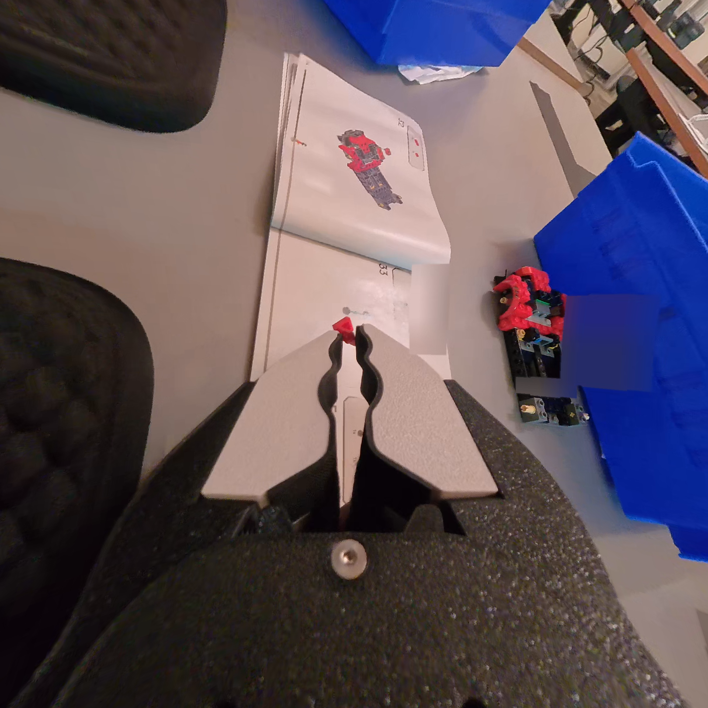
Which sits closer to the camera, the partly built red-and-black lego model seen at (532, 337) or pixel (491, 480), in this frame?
Pixel (491, 480), I think.
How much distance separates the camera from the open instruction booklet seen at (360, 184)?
I'd say 0.216 m.
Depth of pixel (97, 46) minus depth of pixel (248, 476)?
0.085 m behind.
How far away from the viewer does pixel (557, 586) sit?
Its depth is about 0.049 m.
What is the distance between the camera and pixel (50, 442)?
That's 0.095 m.
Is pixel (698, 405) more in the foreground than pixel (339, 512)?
No.
